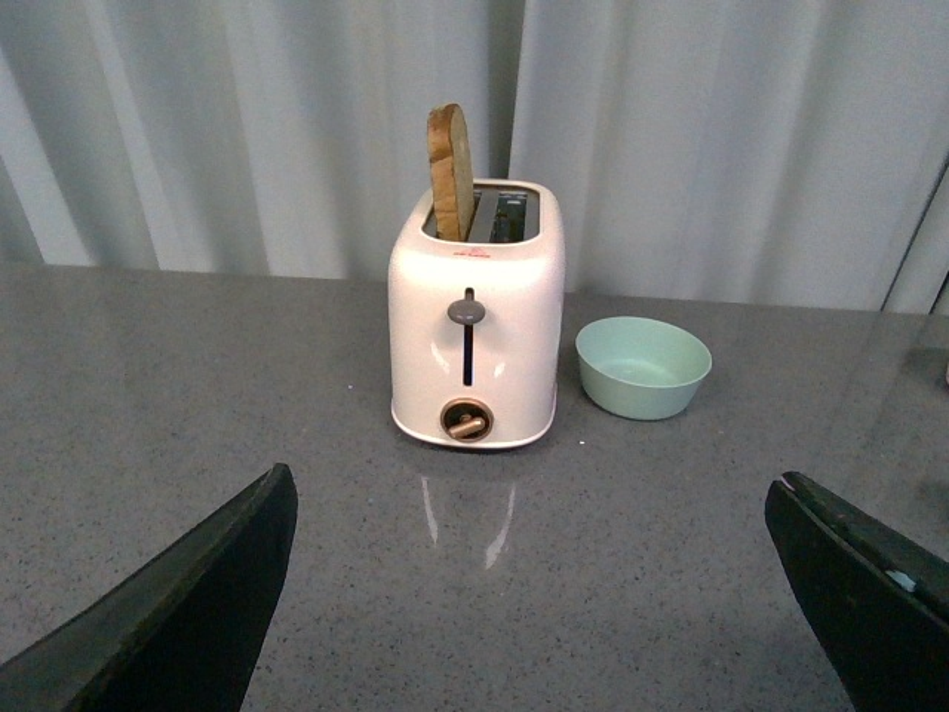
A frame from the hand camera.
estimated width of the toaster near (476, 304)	121mm
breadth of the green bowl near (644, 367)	112mm
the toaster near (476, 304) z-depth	379mm
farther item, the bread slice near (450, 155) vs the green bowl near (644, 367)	The green bowl
